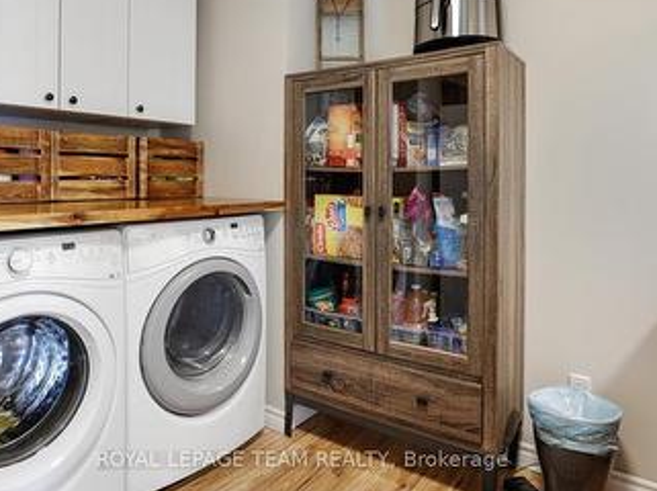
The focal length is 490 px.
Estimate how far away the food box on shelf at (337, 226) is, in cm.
200.8
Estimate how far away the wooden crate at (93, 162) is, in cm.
196.7
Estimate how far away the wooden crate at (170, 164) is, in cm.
224.6
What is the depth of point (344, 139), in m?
2.00
